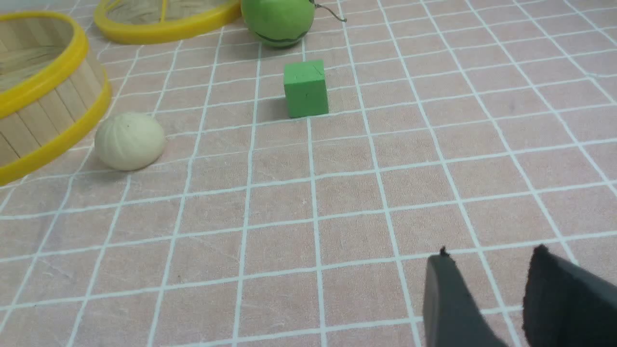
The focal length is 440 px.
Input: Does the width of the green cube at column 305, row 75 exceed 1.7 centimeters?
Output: Yep.
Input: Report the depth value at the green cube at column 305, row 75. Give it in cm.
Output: 37 centimeters.
